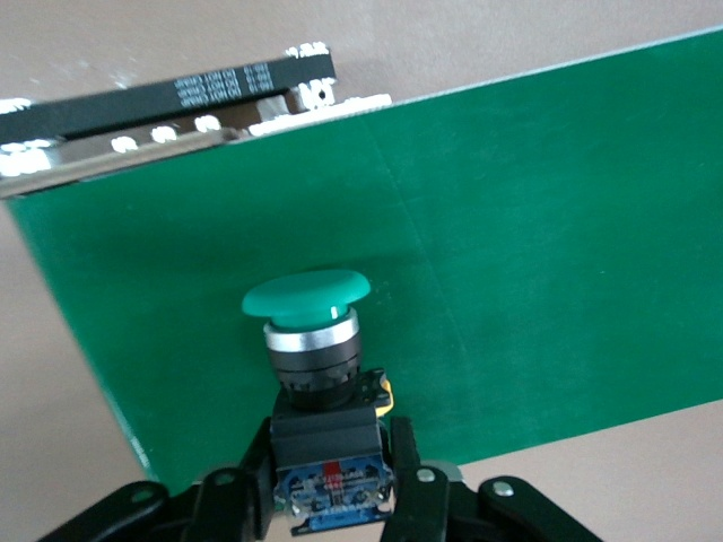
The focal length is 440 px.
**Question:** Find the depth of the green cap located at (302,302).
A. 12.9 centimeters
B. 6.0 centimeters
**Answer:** A.

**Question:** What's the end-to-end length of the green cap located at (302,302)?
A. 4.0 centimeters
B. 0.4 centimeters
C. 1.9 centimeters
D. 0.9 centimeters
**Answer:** A.

